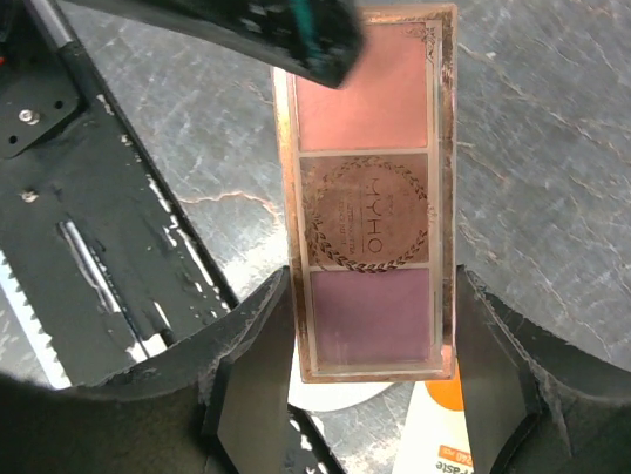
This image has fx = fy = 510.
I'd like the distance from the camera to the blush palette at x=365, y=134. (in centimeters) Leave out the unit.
13.1
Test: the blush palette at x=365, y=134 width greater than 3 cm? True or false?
True
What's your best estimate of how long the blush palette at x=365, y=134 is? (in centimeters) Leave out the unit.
10.2
